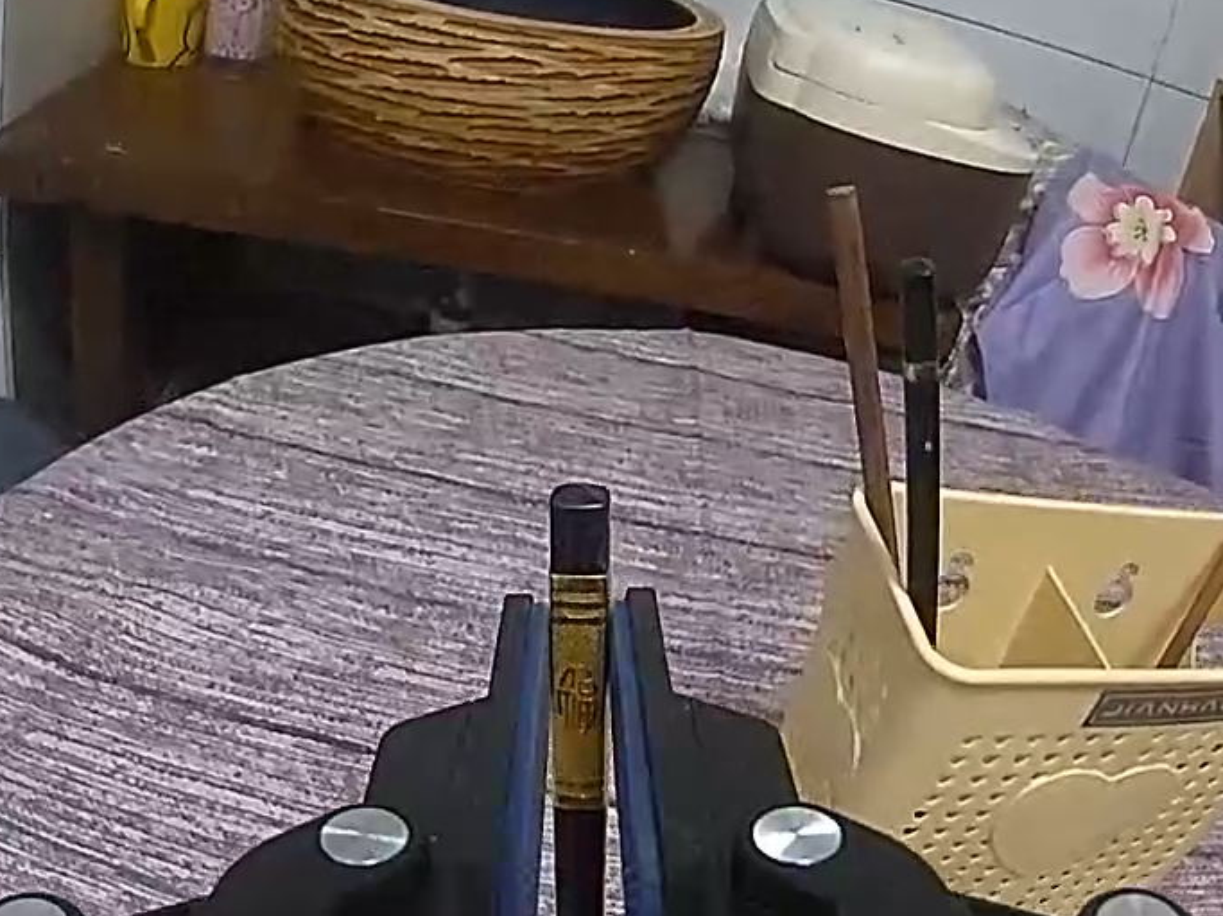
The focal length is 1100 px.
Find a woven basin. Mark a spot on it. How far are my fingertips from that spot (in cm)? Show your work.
Where the fingertips would meet: at (578, 631), depth ≈ 13.1 cm
Woven basin: at (483, 67), depth ≈ 77.9 cm
Forward = object depth − fingertip depth = 77.9 − 13.1 = 64.8 cm
Right of the fingertips ≈ -7.0 cm
Down from the fingertips ≈ -23.6 cm
Straight-line distance = √(forward² + right² + down²) = √(64.8² + (-7.0)² + (-23.6)²) = 69.3 cm
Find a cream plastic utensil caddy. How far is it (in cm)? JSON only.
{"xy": [1060, 780], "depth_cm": 24.0}
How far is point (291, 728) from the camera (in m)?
0.355
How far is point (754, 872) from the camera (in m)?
0.072
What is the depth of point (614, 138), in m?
0.853
